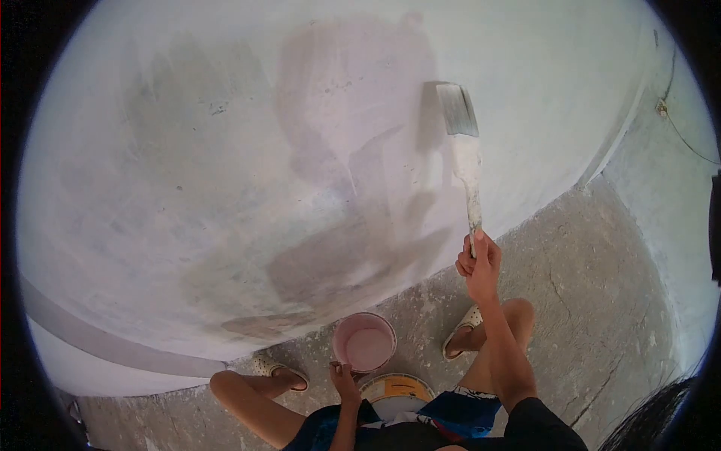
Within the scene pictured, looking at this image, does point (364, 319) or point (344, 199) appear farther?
point (364, 319)

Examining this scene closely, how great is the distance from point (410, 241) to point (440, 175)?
0.210 meters

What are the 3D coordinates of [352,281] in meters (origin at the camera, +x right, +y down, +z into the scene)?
(-0.055, 0.145, 0.624)

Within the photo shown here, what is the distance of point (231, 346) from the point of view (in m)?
0.688

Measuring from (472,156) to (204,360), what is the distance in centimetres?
110.5

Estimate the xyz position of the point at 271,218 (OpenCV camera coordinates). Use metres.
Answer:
(-0.144, -0.014, 0.309)

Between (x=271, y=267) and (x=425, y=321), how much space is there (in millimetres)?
686

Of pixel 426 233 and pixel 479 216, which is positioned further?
pixel 426 233

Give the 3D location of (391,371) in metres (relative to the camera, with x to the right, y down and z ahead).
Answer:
(0.076, 0.560, 0.786)

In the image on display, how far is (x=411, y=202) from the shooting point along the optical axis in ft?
1.460

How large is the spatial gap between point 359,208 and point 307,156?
0.495 ft

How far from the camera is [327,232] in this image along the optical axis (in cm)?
39.7

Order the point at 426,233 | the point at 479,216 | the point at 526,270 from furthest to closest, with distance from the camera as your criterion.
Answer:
the point at 526,270, the point at 426,233, the point at 479,216

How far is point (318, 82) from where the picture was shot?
0.192 meters

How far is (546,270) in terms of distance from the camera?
35.32 inches

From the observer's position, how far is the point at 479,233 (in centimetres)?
31.2

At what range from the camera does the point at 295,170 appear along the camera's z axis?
0.267 metres

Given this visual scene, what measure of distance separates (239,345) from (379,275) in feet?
2.088

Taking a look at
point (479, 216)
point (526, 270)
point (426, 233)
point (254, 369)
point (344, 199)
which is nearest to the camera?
point (479, 216)

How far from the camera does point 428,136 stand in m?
0.319

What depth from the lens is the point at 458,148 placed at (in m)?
0.255

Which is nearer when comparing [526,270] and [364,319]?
[364,319]

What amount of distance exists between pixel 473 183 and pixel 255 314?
57.7 cm
